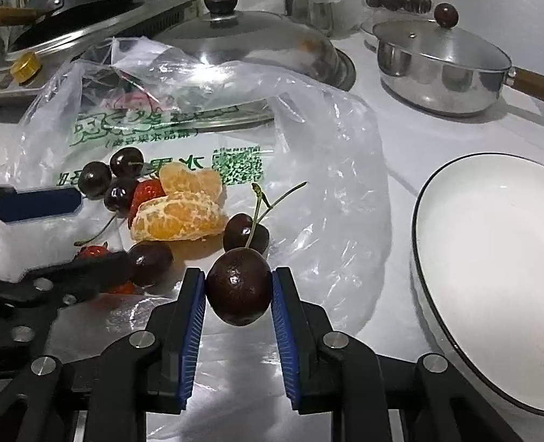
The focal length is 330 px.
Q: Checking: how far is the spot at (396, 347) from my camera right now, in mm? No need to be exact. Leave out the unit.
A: 152
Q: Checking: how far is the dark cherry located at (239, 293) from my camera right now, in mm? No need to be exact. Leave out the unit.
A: 113
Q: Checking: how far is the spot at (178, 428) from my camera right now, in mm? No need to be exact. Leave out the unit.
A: 125
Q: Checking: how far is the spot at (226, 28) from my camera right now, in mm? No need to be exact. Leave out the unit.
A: 336
